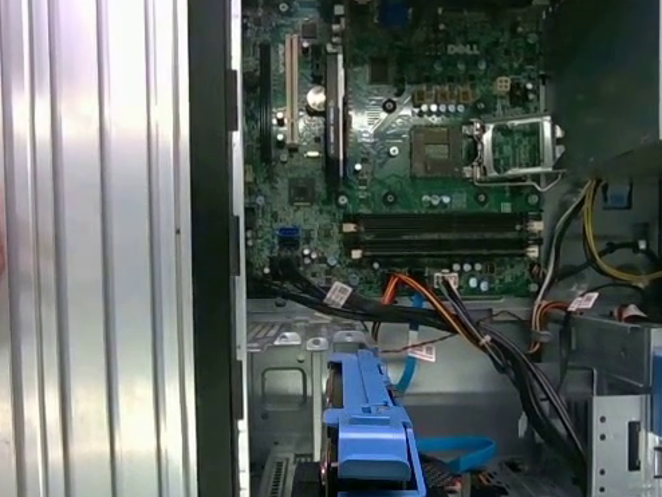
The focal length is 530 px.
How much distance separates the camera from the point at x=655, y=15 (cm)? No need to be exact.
31 cm

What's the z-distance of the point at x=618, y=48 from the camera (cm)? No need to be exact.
34 cm

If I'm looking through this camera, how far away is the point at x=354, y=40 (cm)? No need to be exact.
44 cm

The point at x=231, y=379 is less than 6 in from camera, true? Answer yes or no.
no

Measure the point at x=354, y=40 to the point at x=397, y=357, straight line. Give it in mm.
254 mm

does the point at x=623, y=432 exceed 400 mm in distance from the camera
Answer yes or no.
no

